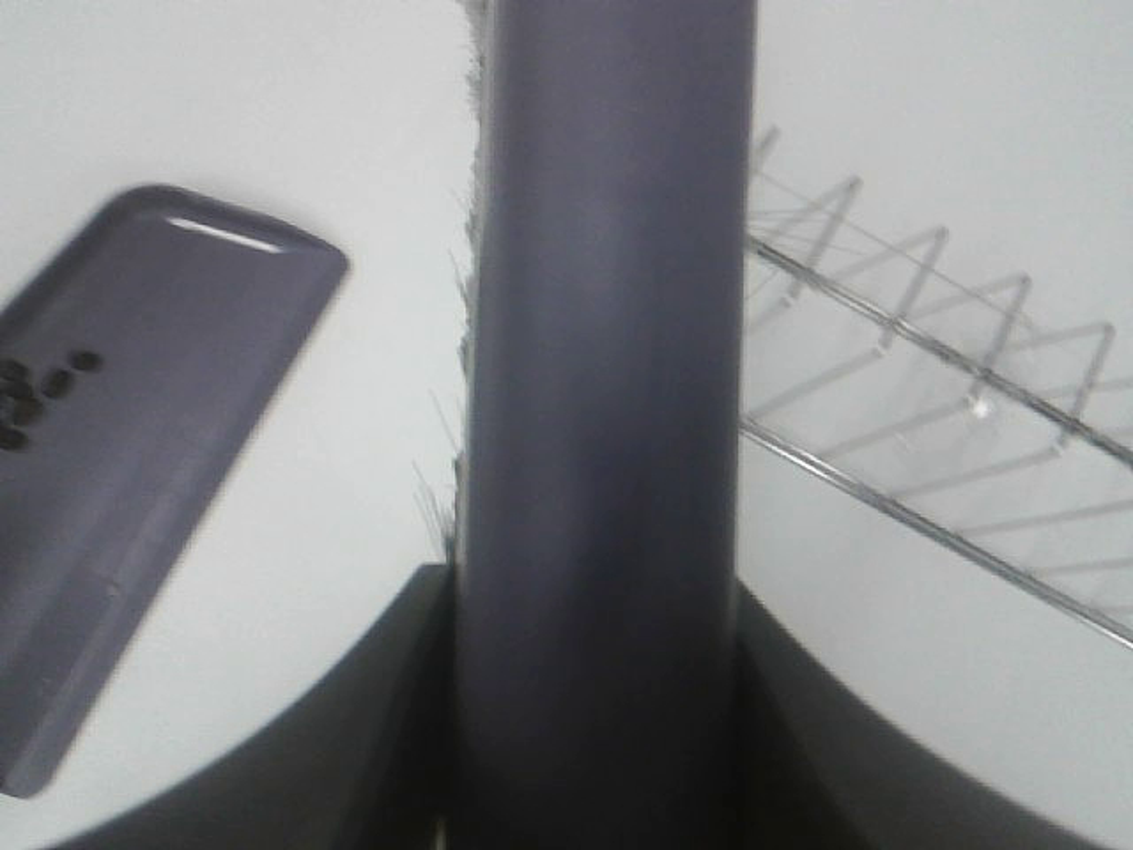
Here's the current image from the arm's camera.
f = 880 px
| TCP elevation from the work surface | 23.4 centimeters |
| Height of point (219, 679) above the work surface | 0.0 centimeters |
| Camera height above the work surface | 35.6 centimeters |
